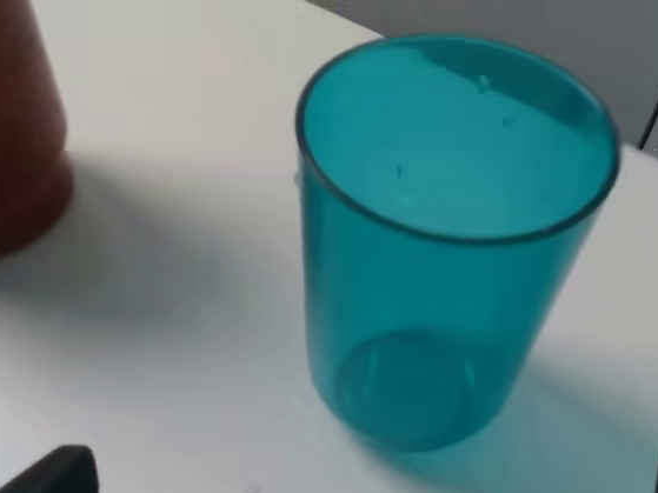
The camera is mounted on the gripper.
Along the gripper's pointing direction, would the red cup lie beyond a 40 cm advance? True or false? False
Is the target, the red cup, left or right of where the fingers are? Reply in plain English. The red cup? left.
